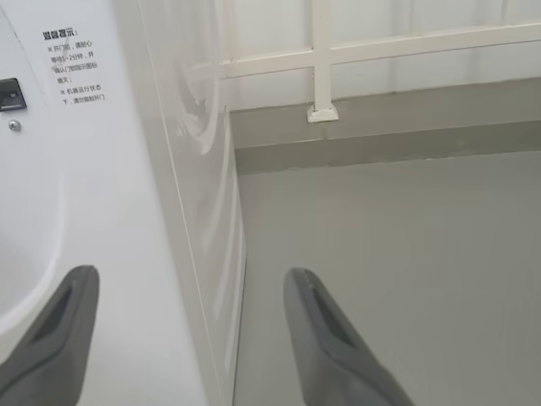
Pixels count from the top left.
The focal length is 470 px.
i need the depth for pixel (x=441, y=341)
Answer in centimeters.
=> 67.6 cm
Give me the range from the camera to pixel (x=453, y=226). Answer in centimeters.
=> 89.2 cm
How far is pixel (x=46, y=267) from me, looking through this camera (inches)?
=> 14.6 in
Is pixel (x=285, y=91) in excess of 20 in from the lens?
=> Yes
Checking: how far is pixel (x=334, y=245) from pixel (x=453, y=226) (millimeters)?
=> 208 mm
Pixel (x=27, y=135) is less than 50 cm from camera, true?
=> Yes
